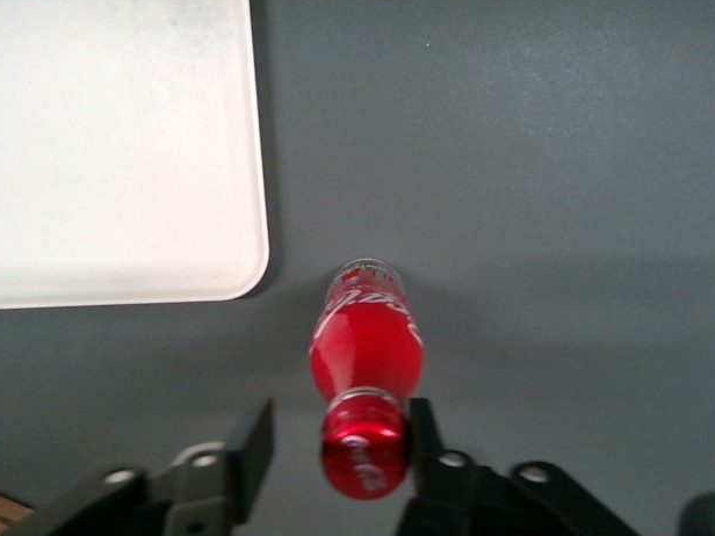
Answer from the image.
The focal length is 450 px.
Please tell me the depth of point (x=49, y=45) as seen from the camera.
Depth: 26.9 cm.
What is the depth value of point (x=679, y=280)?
Close to 30.5 cm.
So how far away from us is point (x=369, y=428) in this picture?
12.6 cm or so.
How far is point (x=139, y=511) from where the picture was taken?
Maybe 9.7 cm.
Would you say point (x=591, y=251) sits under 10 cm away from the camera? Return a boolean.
false
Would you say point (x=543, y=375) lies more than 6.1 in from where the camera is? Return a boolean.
true
